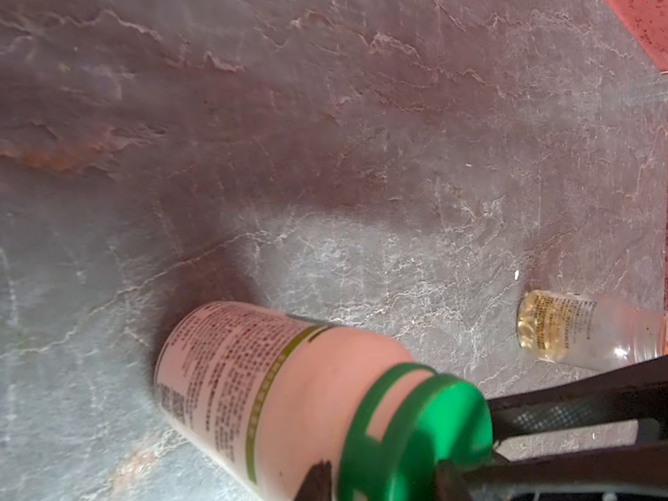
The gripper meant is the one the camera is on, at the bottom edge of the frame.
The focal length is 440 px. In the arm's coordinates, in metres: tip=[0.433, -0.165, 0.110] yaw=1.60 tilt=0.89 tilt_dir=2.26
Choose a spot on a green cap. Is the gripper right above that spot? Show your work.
Green cap: at (439, 425)
Spot straight below the gripper: (377, 491)
Error right in the picture ~ 0.011 m
Error up in the picture ~ 0.013 m
Picture right, in the arm's axes = (cos(yaw), sin(yaw)) = (cos(1.60), sin(1.60)) = (-0.029, 1.000)
Picture up, in the arm's axes = (-sin(yaw), cos(yaw)) = (-1.000, -0.029)
Move = error right * picture right + error up * picture up = 0.011 * (-0.029, 1.000) + 0.013 * (-1.000, -0.029) = (-0.013, 0.011) m
Target = tip + move = (0.433, -0.165) + (-0.013, 0.011) = (0.420, -0.154) m
Distance to move = sqrt((-0.013)**2 + 0.011**2) = 0.017 m
Lined up (within 0.02 m)? 0.017 < 0.02, so yes
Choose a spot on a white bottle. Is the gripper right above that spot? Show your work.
White bottle: at (289, 393)
Spot straight below the gripper: (377, 491)
Error right in the picture ~ -0.005 m
Error up in the picture ~ 0.015 m
Picture right, in the arm's axes = (cos(yaw), sin(yaw)) = (cos(1.60), sin(1.60)) = (-0.029, 1.000)
Picture up, in the arm's axes = (-sin(yaw), cos(yaw)) = (-1.000, -0.029)
Move = error right * picture right + error up * picture up = -0.005 * (-0.029, 1.000) + 0.015 * (-1.000, -0.029) = (-0.015, -0.005) m
Target = tip + move = (0.433, -0.165) + (-0.015, -0.005) = (0.418, -0.170) m
Distance to move = sqrt((-0.015)**2 + (-0.005)**2) = 0.016 m
Lined up (within 0.02 m)? 0.016 < 0.02, so yes
